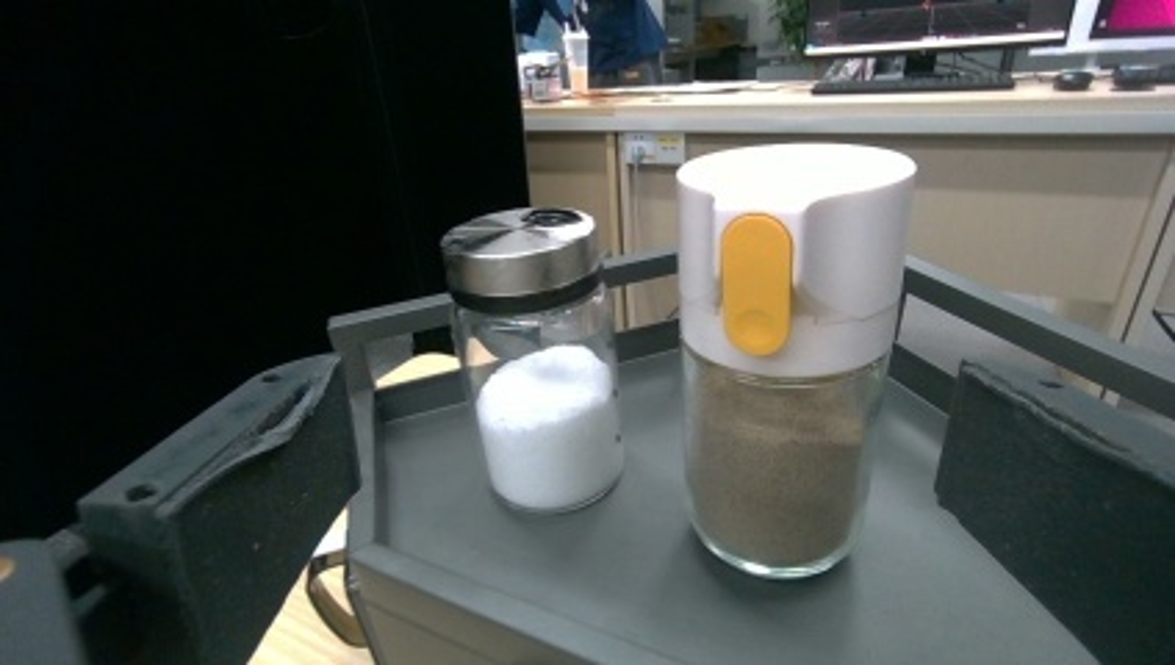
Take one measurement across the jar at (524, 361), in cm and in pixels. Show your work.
Actual span ≈ 6.0 cm
Endpoints: (460, 370), (614, 350)
Span in the image = √((614 − 460)² + (370 − 350)²) = 155 px
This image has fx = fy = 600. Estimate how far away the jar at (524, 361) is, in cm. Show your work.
Depth = focal length × actual span ÷ span in the image = 600 × 6.0 ÷ 155 = 23.2 cm
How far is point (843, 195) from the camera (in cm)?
14.6
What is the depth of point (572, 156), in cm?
185.4
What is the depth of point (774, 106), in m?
1.532
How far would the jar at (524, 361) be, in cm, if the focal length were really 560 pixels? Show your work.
Depth = focal length × actual span ÷ span in the image = 560 × 6.0 ÷ 155 = 21.7 cm
